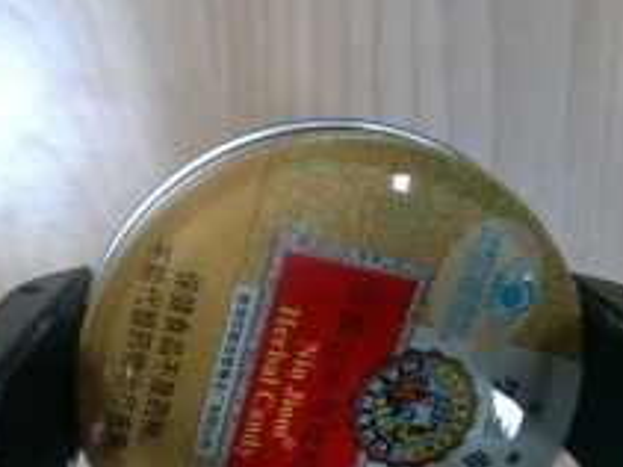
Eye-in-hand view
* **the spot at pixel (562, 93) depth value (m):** 0.166
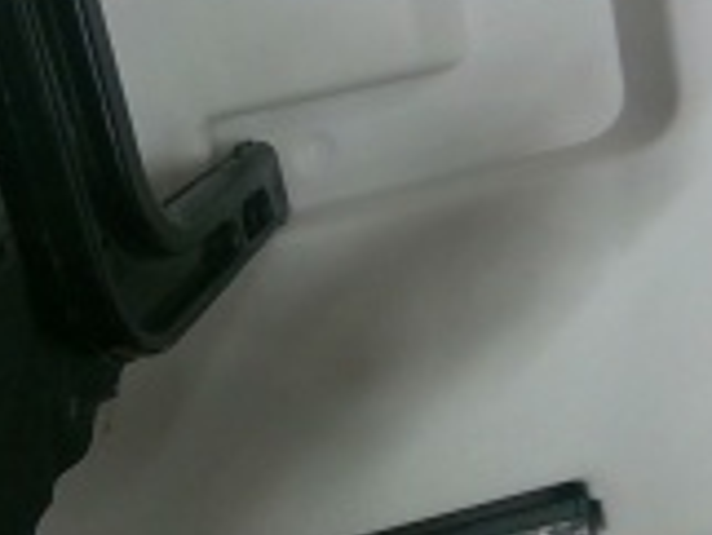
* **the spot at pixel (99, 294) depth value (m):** 0.074
